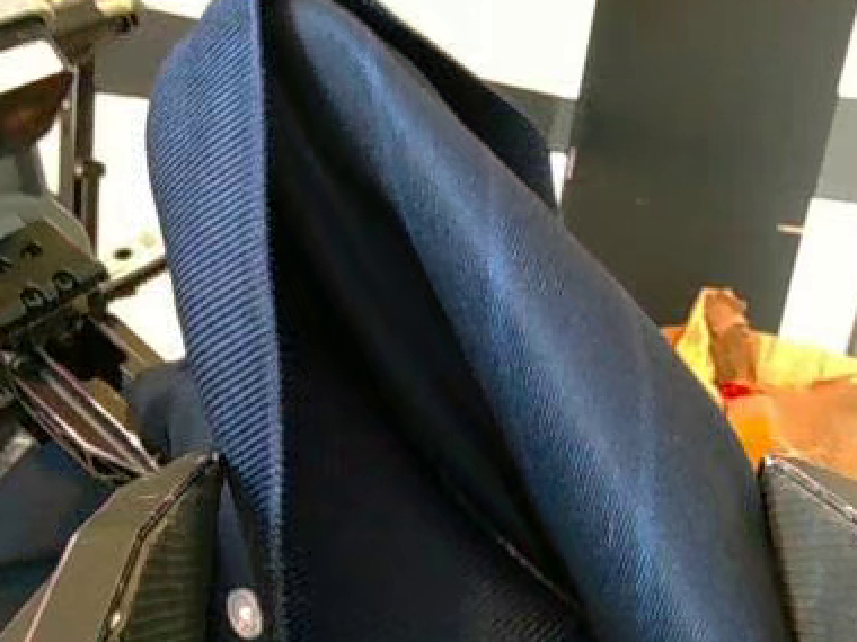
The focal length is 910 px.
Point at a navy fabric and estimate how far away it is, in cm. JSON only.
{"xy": [472, 447], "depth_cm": 11.2}
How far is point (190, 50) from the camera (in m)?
0.107
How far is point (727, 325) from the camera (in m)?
0.744
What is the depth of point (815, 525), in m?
0.090
